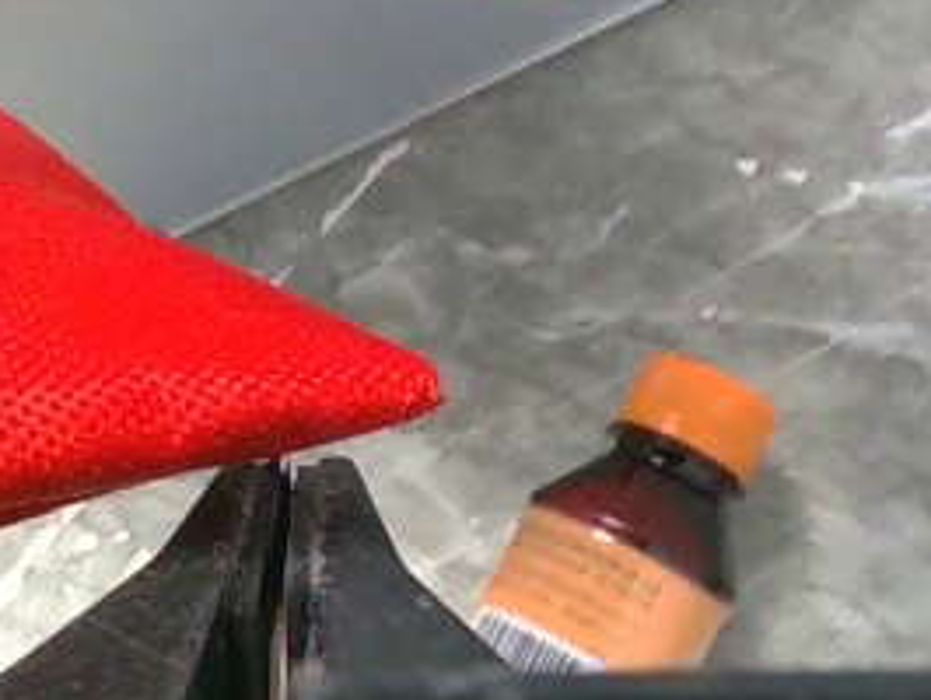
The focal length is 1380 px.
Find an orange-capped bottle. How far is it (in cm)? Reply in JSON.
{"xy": [610, 582], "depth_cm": 25.1}
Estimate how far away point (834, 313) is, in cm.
29.6
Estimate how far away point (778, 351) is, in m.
0.297
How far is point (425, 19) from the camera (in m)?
0.297
